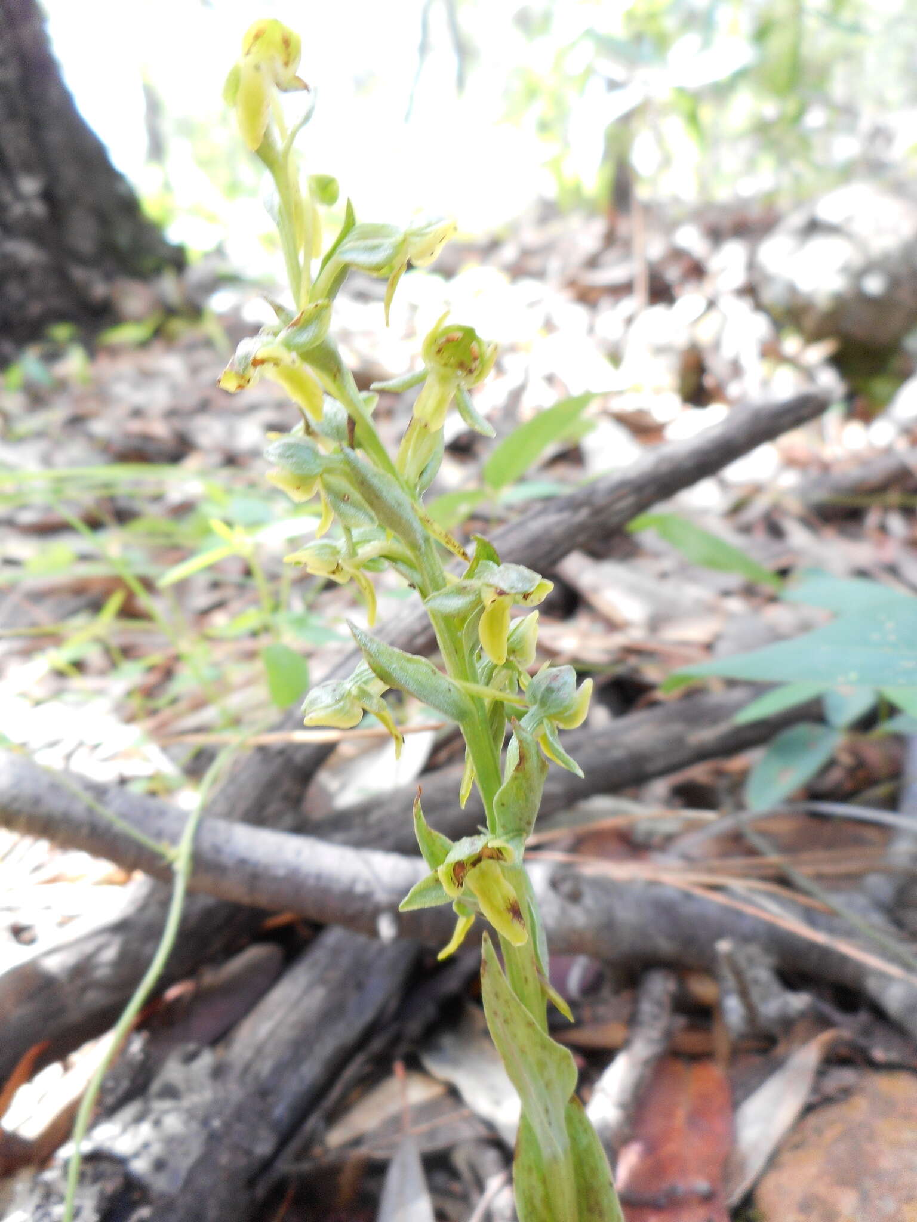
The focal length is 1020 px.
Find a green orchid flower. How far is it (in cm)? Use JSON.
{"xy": [468, 882], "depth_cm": 12.9}
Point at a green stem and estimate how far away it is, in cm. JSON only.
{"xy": [468, 677], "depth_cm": 13.4}
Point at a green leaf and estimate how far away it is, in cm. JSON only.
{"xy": [704, 548], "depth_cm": 29.1}
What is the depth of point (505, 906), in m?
0.130
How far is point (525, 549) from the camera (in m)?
0.256
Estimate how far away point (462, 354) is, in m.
0.142
